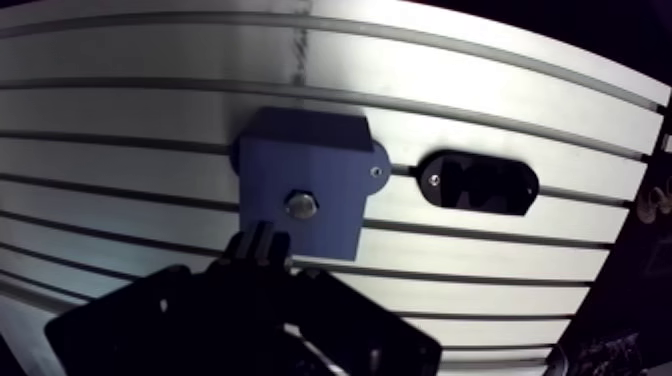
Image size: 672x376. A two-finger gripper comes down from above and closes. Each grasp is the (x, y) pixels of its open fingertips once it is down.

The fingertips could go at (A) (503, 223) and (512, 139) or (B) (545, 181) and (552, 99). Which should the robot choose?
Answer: A

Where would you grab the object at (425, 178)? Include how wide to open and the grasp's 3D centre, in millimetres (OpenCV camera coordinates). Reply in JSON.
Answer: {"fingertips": [[486, 220], [509, 144]], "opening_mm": 67, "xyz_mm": [130, -11, 280]}

